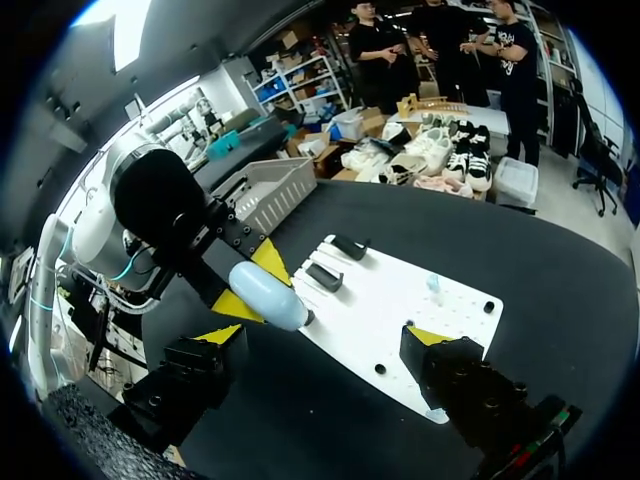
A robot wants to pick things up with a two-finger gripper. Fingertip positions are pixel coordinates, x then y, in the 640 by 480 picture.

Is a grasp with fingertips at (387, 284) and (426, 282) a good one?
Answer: No

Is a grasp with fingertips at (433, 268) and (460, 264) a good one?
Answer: No

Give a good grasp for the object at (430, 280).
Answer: [[418, 289], [445, 291]]

